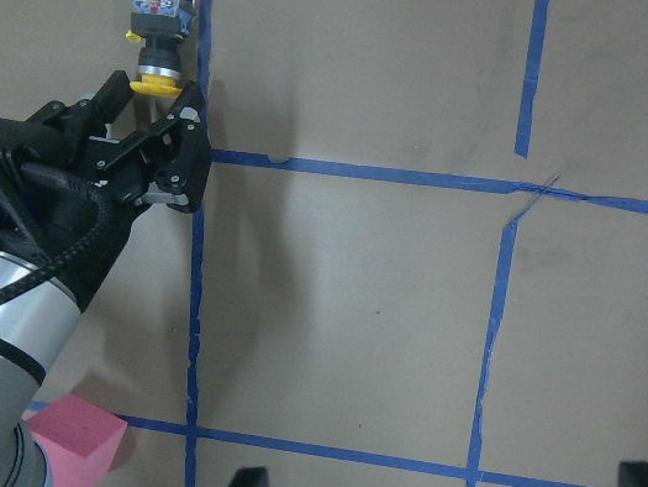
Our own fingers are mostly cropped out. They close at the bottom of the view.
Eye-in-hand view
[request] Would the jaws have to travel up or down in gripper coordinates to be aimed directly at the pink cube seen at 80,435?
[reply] Move the gripper down.
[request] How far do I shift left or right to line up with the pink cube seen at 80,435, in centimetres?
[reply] About 27.2 centimetres left, I think.
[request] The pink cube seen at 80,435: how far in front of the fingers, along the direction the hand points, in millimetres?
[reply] Looks like 292 millimetres.
